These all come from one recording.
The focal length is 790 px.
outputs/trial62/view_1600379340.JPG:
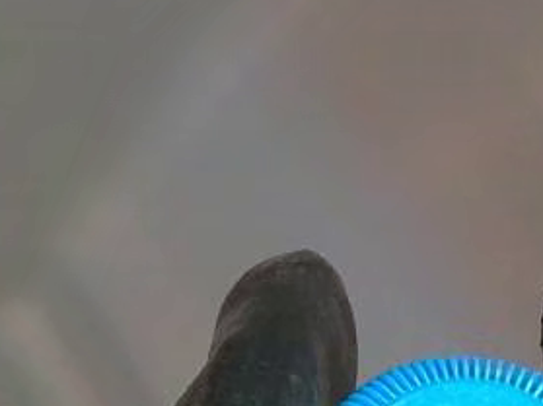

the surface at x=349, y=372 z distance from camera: 8.8 centimeters
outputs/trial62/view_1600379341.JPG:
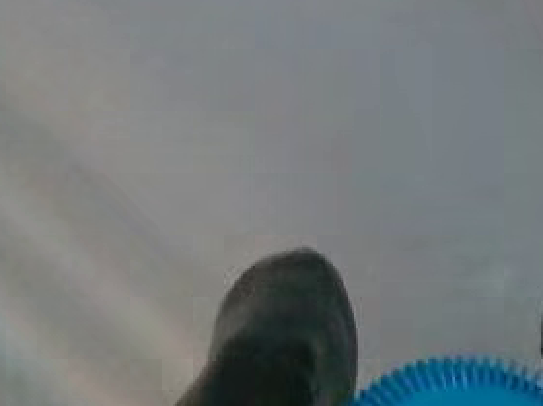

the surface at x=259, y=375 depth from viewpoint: 6.8 centimeters
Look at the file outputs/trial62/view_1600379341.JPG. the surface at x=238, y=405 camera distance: 6.5 centimeters
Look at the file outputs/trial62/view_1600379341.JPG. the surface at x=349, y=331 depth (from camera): 9.1 centimeters
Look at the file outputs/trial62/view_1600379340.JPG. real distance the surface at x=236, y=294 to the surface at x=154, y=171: 19.7 centimeters
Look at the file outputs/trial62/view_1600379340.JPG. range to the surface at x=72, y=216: 30.2 centimeters
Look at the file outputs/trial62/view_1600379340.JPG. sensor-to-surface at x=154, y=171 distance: 28.3 centimeters
